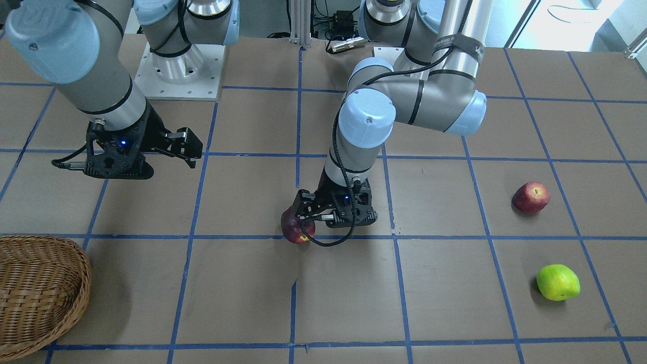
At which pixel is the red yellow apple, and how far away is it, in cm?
(531, 197), 86.8 cm
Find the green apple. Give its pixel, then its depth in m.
(556, 282), 0.758 m
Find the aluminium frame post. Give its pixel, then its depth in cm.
(300, 9), 108.8 cm
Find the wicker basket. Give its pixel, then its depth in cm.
(45, 281), 75.5 cm
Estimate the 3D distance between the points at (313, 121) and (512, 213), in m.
0.594
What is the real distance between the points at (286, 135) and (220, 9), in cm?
35.5
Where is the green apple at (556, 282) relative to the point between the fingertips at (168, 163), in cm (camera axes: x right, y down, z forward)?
78.3, 25.1, 11.9
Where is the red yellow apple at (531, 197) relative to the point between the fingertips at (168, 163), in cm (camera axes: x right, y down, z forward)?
79.3, 7.1, 22.9
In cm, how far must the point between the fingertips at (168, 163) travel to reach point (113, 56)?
26.4
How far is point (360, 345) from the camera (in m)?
0.739
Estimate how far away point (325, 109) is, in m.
1.055
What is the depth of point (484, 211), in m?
0.909
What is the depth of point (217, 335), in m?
0.737
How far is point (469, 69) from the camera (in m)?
0.551
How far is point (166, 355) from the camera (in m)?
0.713
